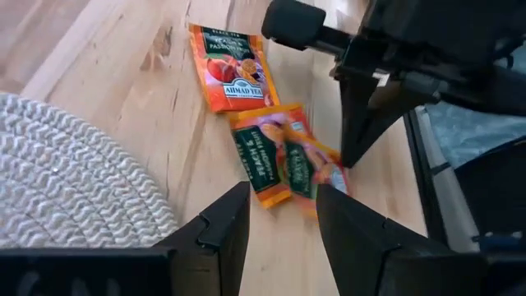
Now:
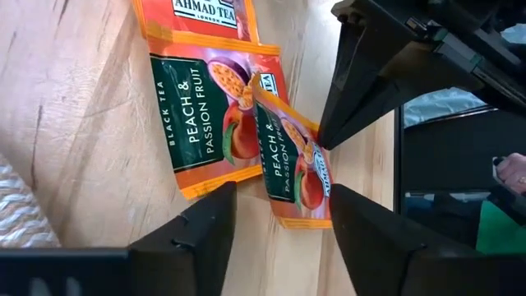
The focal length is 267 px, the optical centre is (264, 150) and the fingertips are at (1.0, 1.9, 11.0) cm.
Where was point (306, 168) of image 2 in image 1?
[322, 180]
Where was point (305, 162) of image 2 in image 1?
[322, 176]
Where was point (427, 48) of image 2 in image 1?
[397, 84]
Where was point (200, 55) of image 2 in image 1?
[254, 122]
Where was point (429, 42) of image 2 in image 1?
[398, 80]
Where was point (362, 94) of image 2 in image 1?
[362, 121]
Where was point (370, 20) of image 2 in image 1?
[349, 76]
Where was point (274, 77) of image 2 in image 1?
[301, 123]
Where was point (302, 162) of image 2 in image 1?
[318, 175]
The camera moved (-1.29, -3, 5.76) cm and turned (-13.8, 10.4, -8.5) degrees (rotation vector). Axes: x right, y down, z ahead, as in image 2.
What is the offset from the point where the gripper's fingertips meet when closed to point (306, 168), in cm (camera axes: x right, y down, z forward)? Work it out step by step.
In image 1: (322, 180)
Lens distortion: small
With the camera's turn undone = (322, 180) rotated by (13.8, -10.4, 8.5) degrees = (272, 120)
Shift in y = 120 − 168 = -48 px
Pixels from centre = 120 − 150 = -30 px
Depth = (focal length × move down − pixels from centre × move ahead) ÷ shift = (267 × (-3) − (-30) × 5.76) ÷ (-48) = (-801 − (-172.8)) ÷ (-48) = -628.2 ÷ (-48) = 13.1 cm
Right of the camera = (x − centre x) × depth ÷ focal length = (306 − 264) × 13.1 ÷ 267 = 2.1 cm
Down from the camera = (y − centre y) × depth ÷ focal length = (168 − 150) × 13.1 ÷ 267 = 0.9 cm
From the fingertips = (right, down, depth) − fingertips = (2.1, 0.9, 13.1) − (1.0, 1.9, 11.0) = (1.1, -1.0, 2.1) cm
Would the fingertips close on that exact spot? no
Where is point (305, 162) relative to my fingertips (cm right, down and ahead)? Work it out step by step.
In image 1: (322, 176)
Lens distortion: small
With the camera's turn undone = (322, 176) rotated by (13.8, -10.4, 8.5) degrees = (273, 116)
Shift in y = 116 − 162 = -46 px
Pixels from centre = 116 − 150 = -34 px
Depth = (focal length × move down − pixels from centre × move ahead) ÷ shift = (267 × (-3) − (-34) × 5.76) ÷ (-46) = (-801 − (-195.84)) ÷ (-46) = -605.16 ÷ (-46) = 13.2 cm
Right of the camera = (x − centre x) × depth ÷ focal length = (305 − 264) × 13.2 ÷ 267 = 2.0 cm
Down from the camera = (y − centre y) × depth ÷ focal length = (162 − 150) × 13.2 ÷ 267 = 0.6 cm
From the fingertips = (right, down, depth) − fingertips = (2.0, 0.6, 13.2) − (1.0, 1.9, 11.0) = (1.0, -1.3, 2.2) cm
Would the fingertips close on that exact spot? no
